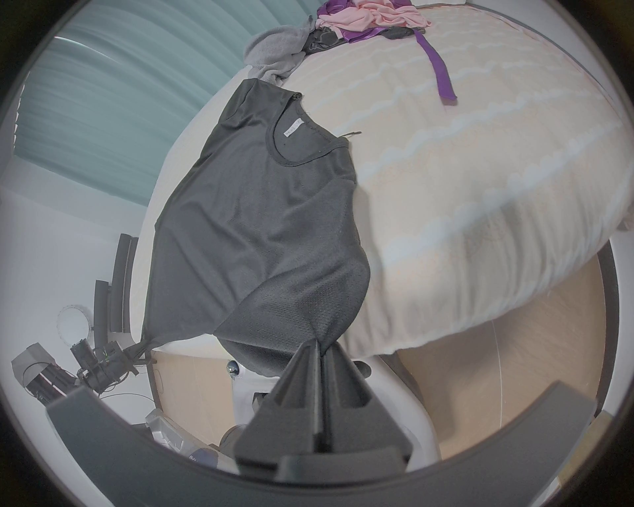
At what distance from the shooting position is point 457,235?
0.097m

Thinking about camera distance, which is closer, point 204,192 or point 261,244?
point 261,244

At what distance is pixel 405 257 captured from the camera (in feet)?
0.367

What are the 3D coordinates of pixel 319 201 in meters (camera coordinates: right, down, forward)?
(0.002, -0.046, 0.147)

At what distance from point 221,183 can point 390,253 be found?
284mm

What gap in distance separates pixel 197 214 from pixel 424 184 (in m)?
0.328

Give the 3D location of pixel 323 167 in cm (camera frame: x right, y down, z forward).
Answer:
(0.6, -8.5, 15.8)

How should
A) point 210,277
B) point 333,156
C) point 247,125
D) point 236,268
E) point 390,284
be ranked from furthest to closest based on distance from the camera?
point 247,125
point 210,277
point 236,268
point 333,156
point 390,284

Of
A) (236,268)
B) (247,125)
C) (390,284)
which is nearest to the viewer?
(390,284)

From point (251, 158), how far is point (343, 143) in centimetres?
15.0

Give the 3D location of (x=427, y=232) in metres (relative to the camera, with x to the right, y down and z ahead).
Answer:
(0.078, -0.015, 0.107)

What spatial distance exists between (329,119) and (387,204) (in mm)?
142

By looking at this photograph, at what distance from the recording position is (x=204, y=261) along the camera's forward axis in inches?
8.50

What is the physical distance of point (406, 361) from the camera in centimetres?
41.4

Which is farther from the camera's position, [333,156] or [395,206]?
[333,156]

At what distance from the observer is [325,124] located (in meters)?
0.178

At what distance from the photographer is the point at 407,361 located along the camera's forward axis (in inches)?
16.20

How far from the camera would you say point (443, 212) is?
0.104 metres

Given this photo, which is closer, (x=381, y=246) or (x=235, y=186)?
(x=381, y=246)

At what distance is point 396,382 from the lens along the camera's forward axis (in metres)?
0.252

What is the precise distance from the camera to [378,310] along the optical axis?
11.6cm

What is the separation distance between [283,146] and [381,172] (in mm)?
141

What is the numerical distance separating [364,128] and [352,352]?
0.710 feet
